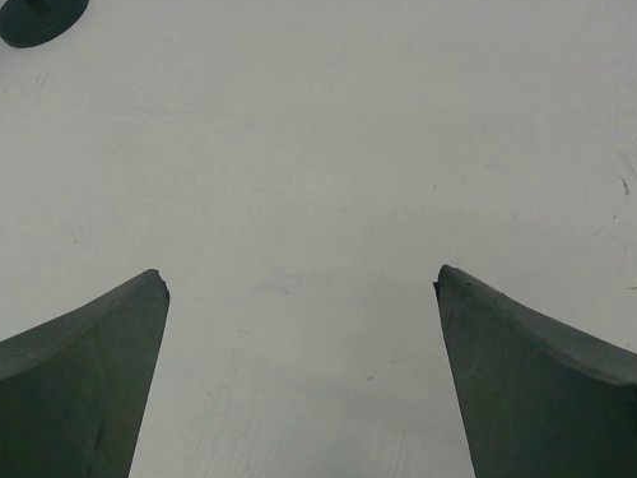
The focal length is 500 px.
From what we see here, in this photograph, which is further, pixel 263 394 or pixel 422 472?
pixel 263 394

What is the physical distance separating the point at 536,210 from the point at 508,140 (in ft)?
0.194

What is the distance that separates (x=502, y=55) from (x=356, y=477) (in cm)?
32.1

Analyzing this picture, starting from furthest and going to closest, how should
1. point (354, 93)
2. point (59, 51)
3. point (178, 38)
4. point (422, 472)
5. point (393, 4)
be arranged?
point (59, 51), point (178, 38), point (393, 4), point (354, 93), point (422, 472)

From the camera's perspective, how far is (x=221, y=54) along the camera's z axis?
0.463 meters

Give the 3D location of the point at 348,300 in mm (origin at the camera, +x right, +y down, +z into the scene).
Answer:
(19, 38, 317)

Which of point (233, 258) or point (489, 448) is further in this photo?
point (233, 258)

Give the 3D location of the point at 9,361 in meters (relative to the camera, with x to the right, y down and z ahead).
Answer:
(-0.051, 0.020, 0.080)

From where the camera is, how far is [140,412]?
128 millimetres

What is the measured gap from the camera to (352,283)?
1.055ft

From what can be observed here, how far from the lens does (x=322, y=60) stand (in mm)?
428

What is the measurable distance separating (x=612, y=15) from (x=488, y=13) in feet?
0.303

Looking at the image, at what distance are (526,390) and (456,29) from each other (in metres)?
0.385

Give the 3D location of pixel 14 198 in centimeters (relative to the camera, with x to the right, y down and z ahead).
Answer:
(-26.9, -3.6, 42.9)

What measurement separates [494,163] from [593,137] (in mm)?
67

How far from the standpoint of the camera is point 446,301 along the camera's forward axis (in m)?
0.144

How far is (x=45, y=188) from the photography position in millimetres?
427

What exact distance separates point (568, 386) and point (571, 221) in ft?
0.863

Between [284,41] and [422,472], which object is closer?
[422,472]

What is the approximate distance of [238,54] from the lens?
1.500 feet

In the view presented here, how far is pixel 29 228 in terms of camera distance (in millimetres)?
407

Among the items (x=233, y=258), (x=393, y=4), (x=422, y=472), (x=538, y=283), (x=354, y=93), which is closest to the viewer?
(x=422, y=472)

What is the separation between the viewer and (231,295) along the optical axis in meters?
0.336
